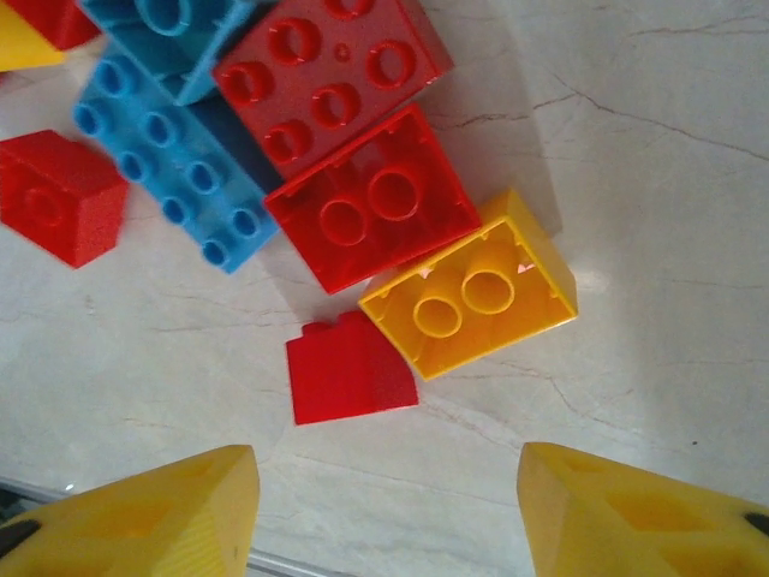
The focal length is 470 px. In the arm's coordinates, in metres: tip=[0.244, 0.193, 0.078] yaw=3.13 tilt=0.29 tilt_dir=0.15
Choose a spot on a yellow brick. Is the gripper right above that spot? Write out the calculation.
Yellow brick: at (25, 48)
Where the gripper would land: (432, 339)
Offset right in the image ≈ -0.116 m
Offset up in the image ≈ 0.074 m
Image right, in the arm's axes = (cos(yaw), sin(yaw)) = (cos(3.13), sin(3.13)) = (-1.000, 0.012)
Image up, in the arm's axes = (-sin(yaw), cos(yaw)) = (-0.012, -1.000)
Move = offset right × image right + offset up × image up = -0.116 × (-1.000, 0.012) + 0.074 × (-0.012, -1.000) = (0.115, -0.075) m
Target = tip + move = (0.244, 0.193) + (0.115, -0.075) = (0.359, 0.118) m
Distance to move = √(0.115² + (-0.075)²) = 0.137 m
Lined up (within 0.02 m)? 0.137 ≥ 0.02, so no
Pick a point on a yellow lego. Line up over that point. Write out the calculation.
Yellow lego: at (495, 289)
Where the gripper would land: (432, 339)
Offset right in the image ≈ 0.016 m
Offset up in the image ≈ 0.018 m
Image right, in the arm's axes = (cos(yaw), sin(yaw)) = (cos(3.13), sin(3.13)) = (-1.000, 0.012)
Image up, in the arm's axes = (-sin(yaw), cos(yaw)) = (-0.012, -1.000)
Move = offset right × image right + offset up × image up = 0.016 × (-1.000, 0.012) + 0.018 × (-0.012, -1.000) = (-0.016, -0.018) m
Target = tip + move = (0.244, 0.193) + (-0.016, -0.018) = (0.228, 0.175) m
Distance to move = √((-0.016)² + (-0.018)²) = 0.024 m
Lined up already (within 0.02 m)? 0.024 ≥ 0.02, so no
